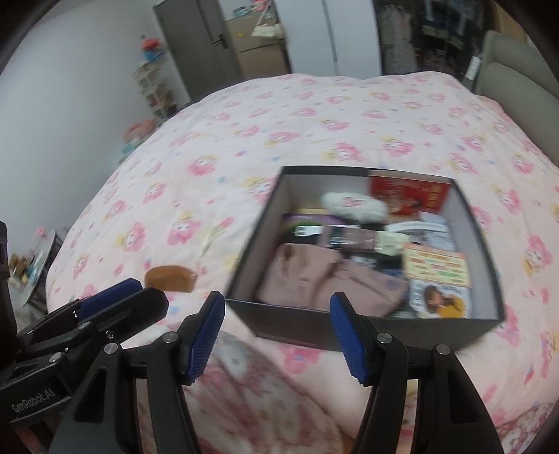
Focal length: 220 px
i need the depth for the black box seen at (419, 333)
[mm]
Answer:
155mm.
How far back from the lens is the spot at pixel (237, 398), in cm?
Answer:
14.6cm.
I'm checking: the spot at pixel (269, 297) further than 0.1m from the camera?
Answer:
Yes.
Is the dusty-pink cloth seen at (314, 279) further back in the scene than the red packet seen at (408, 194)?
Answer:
No.
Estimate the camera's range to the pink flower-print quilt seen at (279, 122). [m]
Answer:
0.647m.
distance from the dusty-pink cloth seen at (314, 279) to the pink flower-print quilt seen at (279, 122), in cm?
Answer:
60.2cm.
